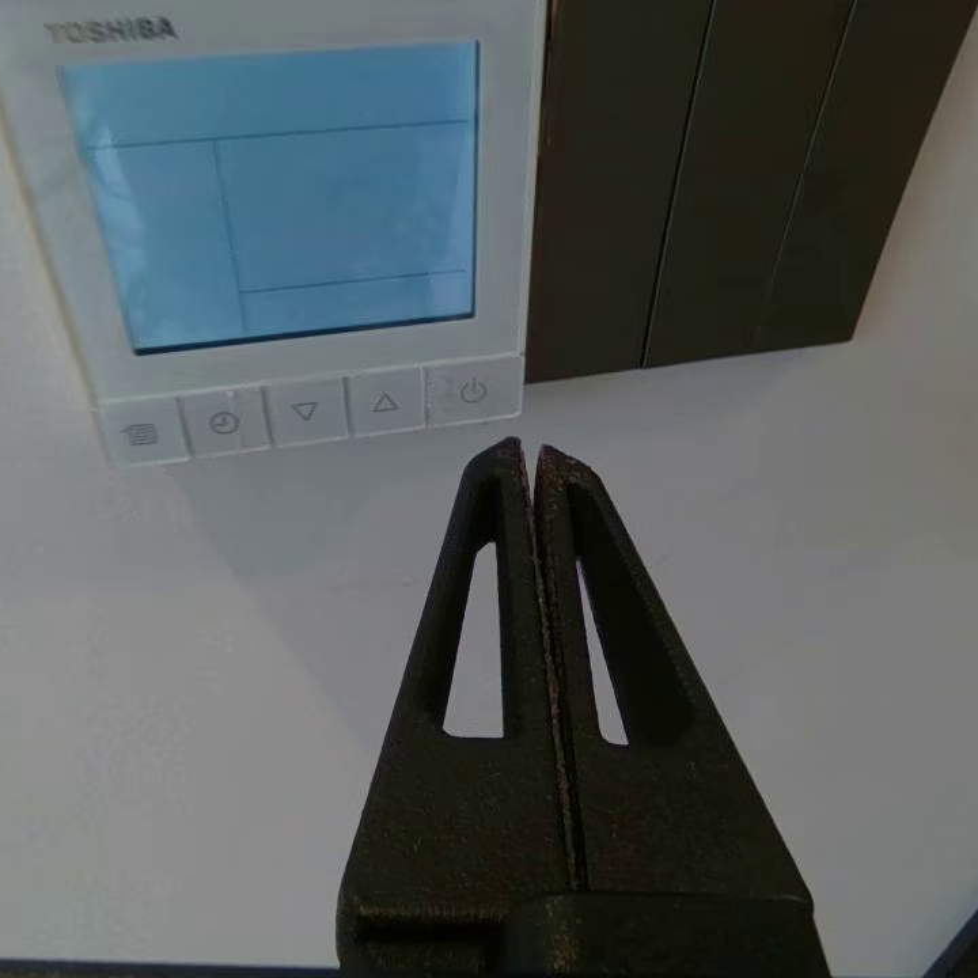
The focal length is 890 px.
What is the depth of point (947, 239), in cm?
20.7
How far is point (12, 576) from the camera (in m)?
0.202
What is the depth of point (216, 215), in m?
0.148
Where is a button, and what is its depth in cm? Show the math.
Location: (386, 395)
Opposite edges: (348, 405), (423, 398)
Size in pixels = sqrt((423 - 348)**2 + (405 - 398)**2) = 75 px
Physical size ~ 1.6 cm
Distance = focal length * physical size / size in pixels = 890 * 1.6 / 75 = 19.0 cm
